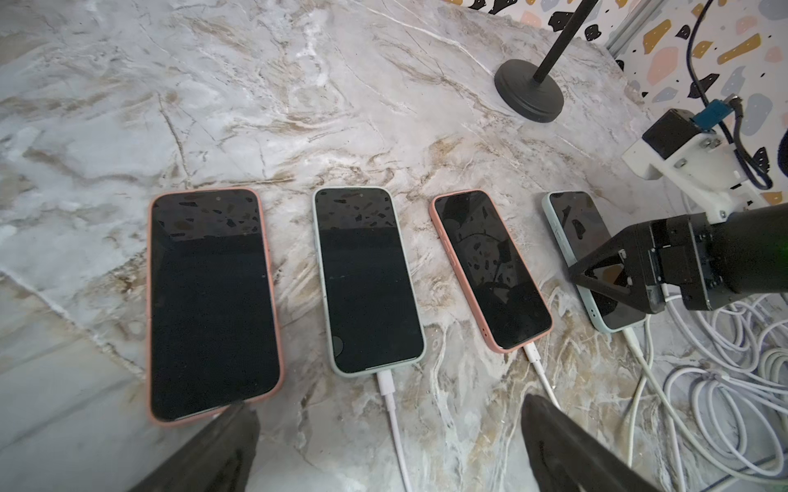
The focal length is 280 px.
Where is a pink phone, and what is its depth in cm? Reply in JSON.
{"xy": [513, 316], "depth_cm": 24.4}
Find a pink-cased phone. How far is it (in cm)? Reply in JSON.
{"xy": [493, 345], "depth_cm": 23.0}
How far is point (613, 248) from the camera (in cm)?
23.6
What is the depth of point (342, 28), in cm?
36.1
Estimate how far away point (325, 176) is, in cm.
25.9
